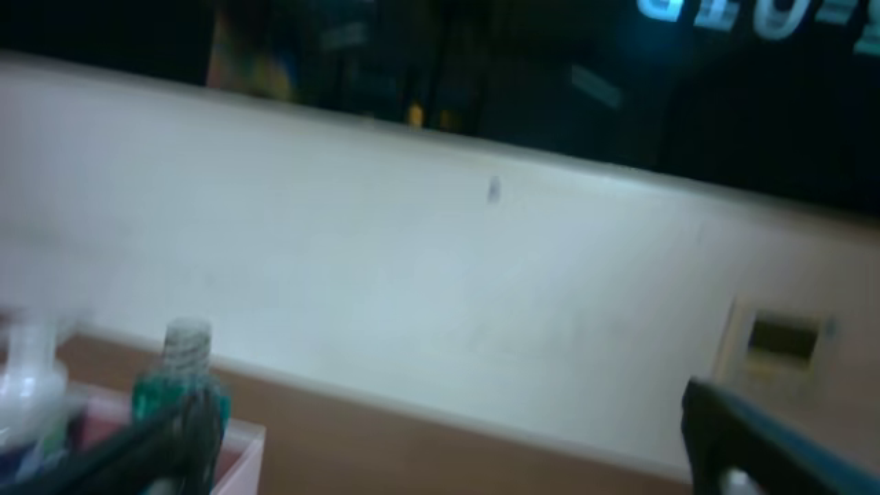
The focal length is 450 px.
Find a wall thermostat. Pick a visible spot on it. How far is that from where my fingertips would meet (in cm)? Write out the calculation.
Where the fingertips would meet: at (435, 409), depth: about 9.5 cm
Wall thermostat: at (777, 343), depth: about 57.1 cm
Forward = object depth - fingertip depth = 57.1 - 9.5 = 47.6 cm
Right of the fingertips: about 44.2 cm
Down from the fingertips: about 9.1 cm
Distance = sqrt(forward^2 + right^2 + down^2) = sqrt(47.6^2 + 44.2^2 + 9.1^2) = 65.6 cm
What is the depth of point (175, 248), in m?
0.664
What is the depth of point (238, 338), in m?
0.667
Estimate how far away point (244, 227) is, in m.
0.649
